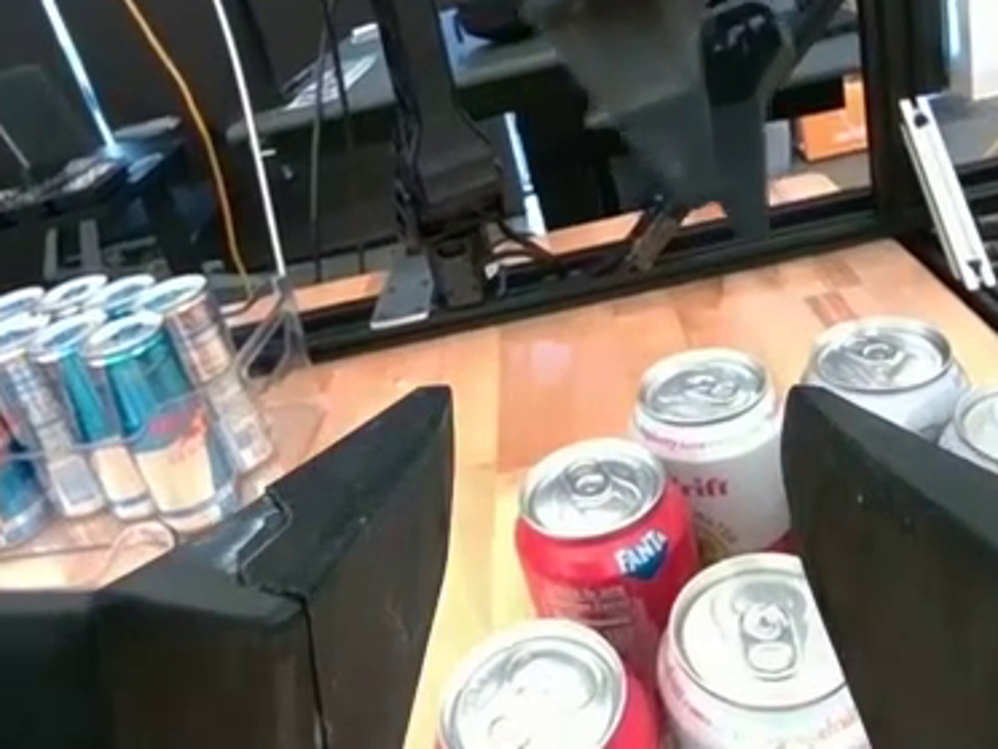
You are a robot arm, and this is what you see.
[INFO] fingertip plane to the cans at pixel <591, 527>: 0.157 m
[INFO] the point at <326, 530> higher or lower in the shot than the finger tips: lower
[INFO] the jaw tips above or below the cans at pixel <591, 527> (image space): above
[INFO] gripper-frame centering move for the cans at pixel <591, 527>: 0.014 m right and 0.128 m down
